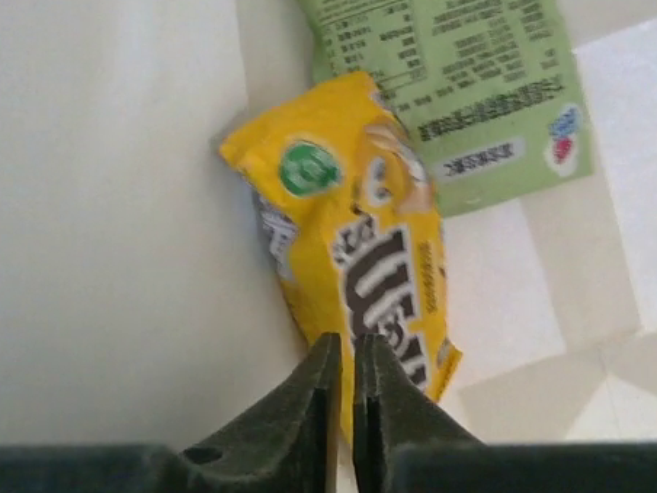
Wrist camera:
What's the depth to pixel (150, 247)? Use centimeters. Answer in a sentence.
It's roughly 12.1 cm from the lens.
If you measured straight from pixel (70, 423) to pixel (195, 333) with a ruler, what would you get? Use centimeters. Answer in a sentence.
My estimate is 3.4 cm.
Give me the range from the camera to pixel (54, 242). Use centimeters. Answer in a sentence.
The camera is 10.3 cm from pixel (54, 242).
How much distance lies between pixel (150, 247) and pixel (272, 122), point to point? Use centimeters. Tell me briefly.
Around 3.9 cm.
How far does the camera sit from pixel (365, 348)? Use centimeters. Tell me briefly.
12.6 cm, roughly.
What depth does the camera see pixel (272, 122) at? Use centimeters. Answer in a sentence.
The depth is 13.3 cm.
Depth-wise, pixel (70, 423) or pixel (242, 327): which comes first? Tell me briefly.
Closer: pixel (70, 423)
